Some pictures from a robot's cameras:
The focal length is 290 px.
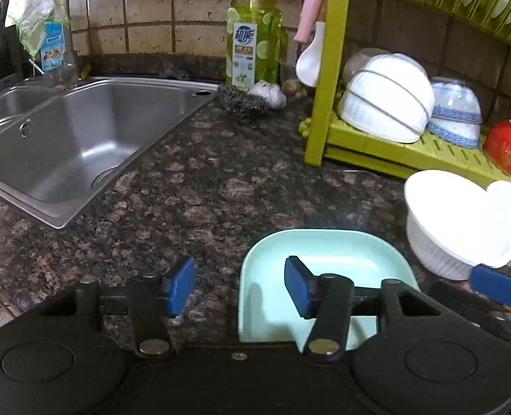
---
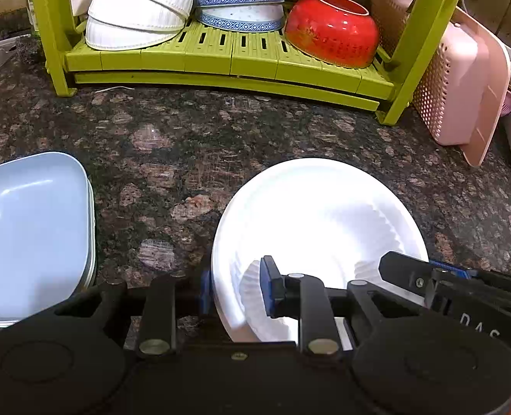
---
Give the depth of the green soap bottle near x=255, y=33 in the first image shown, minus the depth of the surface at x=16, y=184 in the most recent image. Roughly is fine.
269 mm.
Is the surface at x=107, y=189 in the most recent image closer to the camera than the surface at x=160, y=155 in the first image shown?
Yes.
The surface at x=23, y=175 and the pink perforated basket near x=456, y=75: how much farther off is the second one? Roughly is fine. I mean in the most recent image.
53 mm.
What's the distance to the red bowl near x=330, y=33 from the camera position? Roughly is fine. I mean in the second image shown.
271 mm.
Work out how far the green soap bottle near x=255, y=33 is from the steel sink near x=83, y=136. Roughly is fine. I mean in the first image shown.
520 mm.
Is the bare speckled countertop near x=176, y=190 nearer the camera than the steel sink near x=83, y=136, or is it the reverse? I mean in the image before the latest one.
The bare speckled countertop.
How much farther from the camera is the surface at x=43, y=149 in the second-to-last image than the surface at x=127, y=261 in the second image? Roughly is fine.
352 mm.
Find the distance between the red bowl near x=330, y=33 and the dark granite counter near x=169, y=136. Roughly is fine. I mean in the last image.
209 mm.
